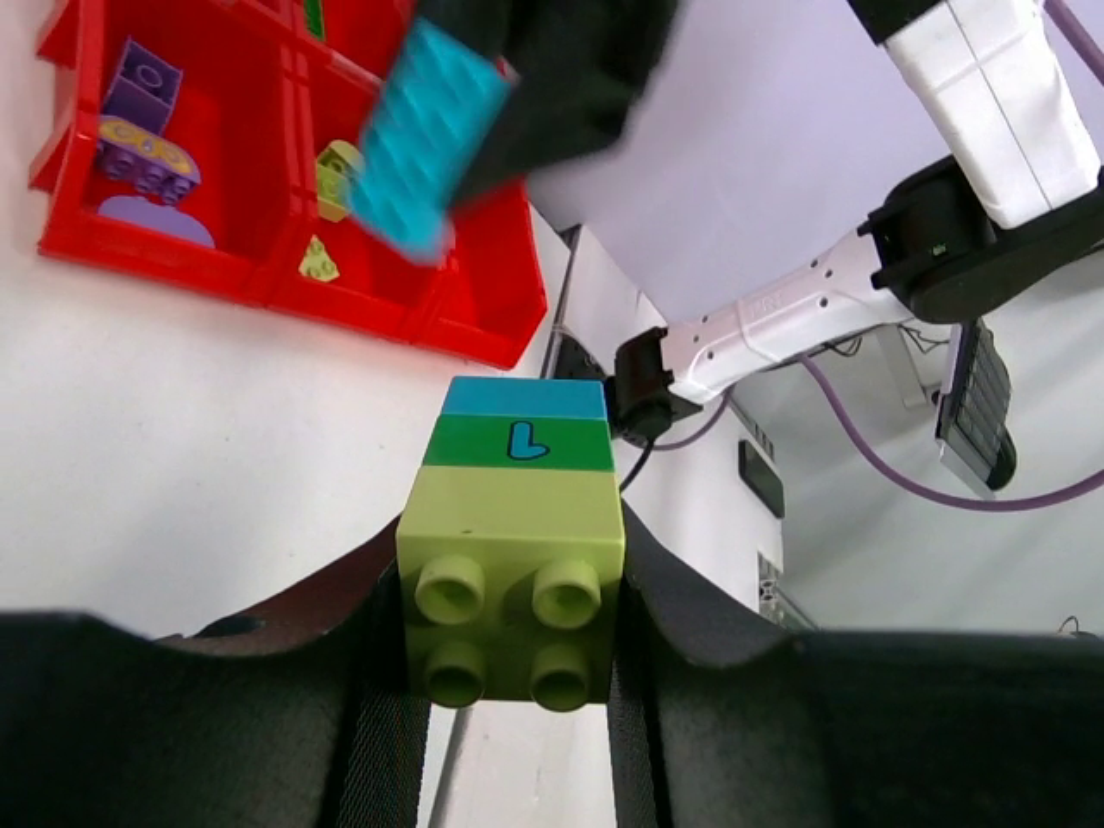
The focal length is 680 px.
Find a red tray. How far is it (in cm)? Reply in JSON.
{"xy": [269, 94], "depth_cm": 43.8}
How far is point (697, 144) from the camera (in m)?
0.741
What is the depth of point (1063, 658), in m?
0.034
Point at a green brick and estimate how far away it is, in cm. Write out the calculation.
Location: (466, 440)
Endpoints: (432, 439), (610, 446)
Span in the image = sqrt((610 - 432)^2 + (446 - 439)^2) = 178 px
Physical span ≈ 3.0 cm
Distance = focal length * physical span / span in the image = 680 * 3.0 / 178 = 11.5 cm
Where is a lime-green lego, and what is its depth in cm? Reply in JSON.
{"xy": [511, 552], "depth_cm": 9.0}
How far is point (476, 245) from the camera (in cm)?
63.9
